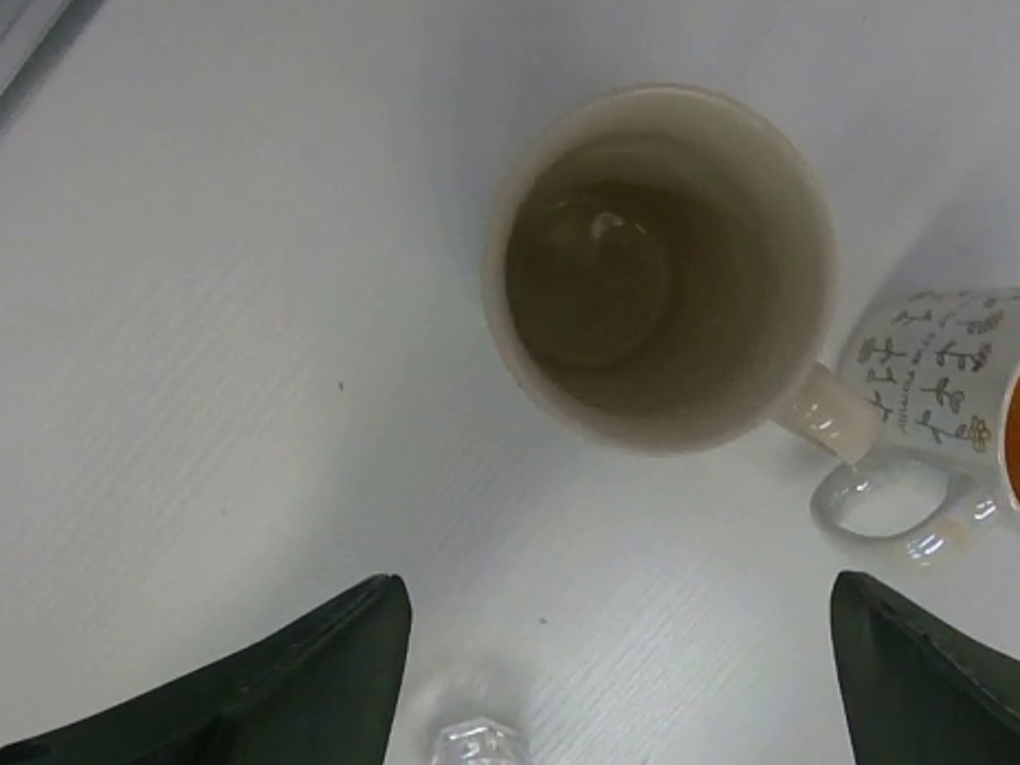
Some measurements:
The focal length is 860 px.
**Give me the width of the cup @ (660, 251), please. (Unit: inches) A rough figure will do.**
Around 4 in.

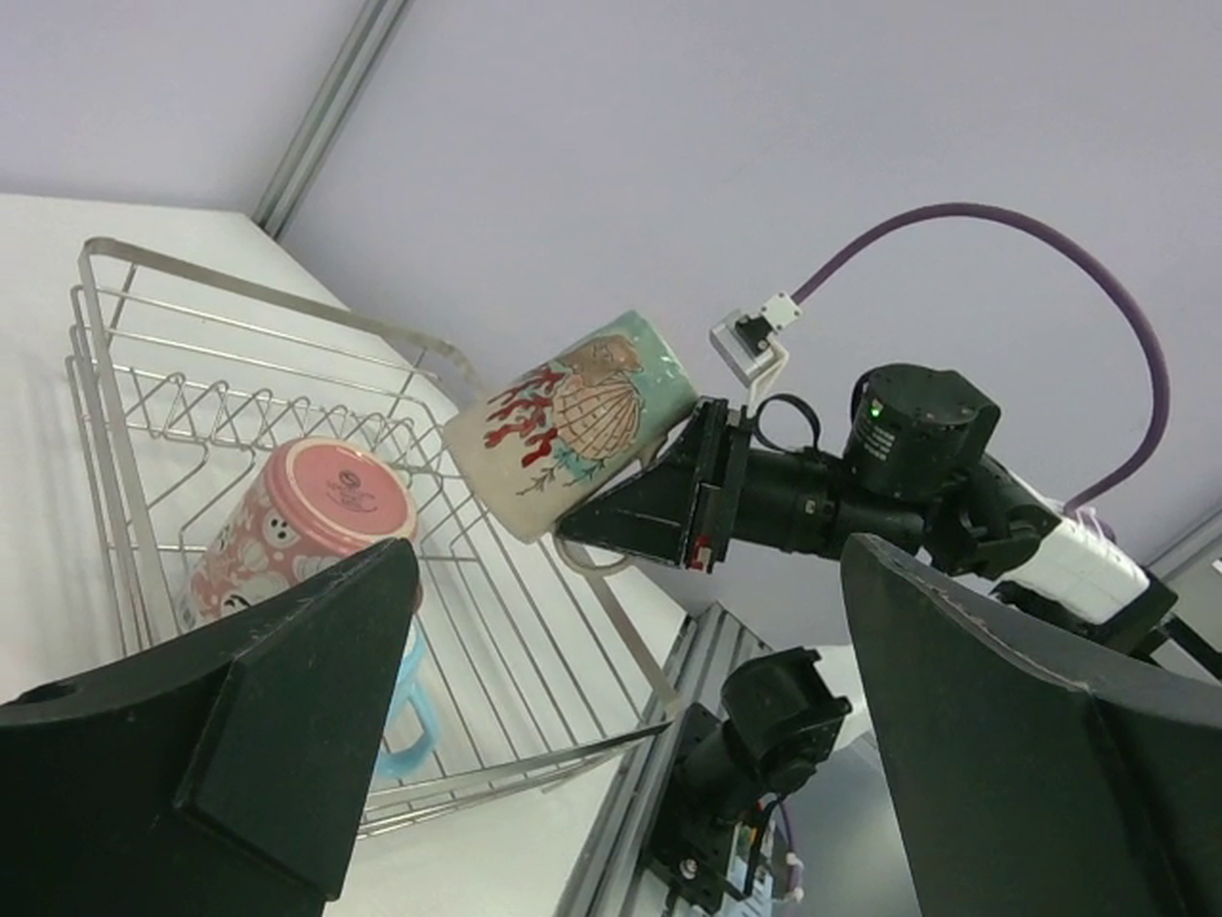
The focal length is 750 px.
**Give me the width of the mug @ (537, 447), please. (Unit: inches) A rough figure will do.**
Around 3 in.

